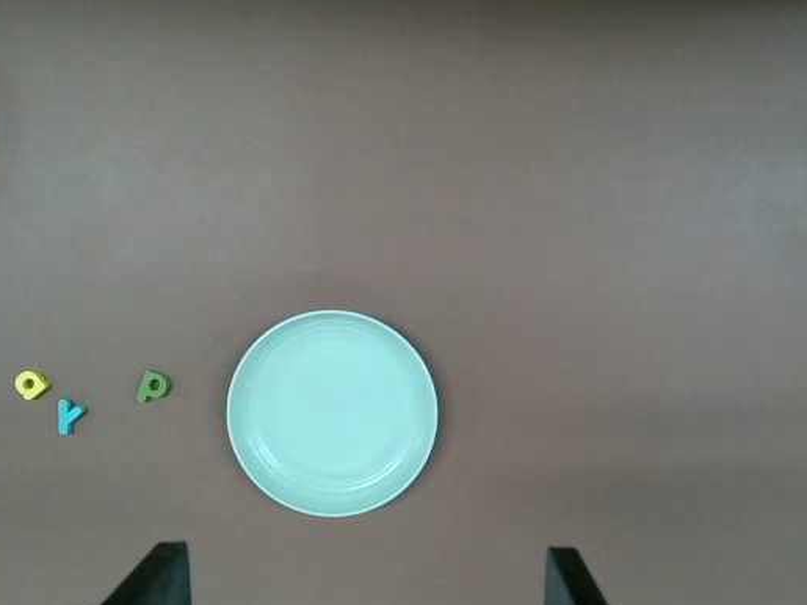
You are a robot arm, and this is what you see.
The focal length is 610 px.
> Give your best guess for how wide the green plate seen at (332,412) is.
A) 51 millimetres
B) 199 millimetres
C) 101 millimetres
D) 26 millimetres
B
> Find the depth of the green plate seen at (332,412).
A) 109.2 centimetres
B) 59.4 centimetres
B
